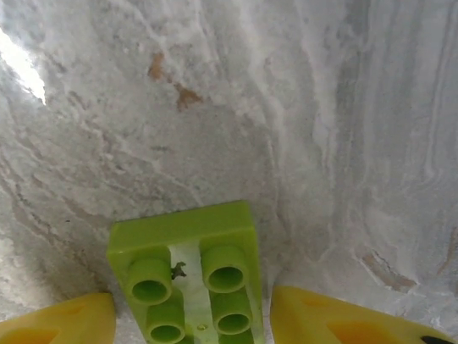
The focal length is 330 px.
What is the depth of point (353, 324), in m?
0.071
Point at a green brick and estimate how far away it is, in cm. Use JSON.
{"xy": [185, 266], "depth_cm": 7.1}
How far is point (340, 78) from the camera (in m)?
0.060
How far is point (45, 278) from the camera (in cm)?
8.5
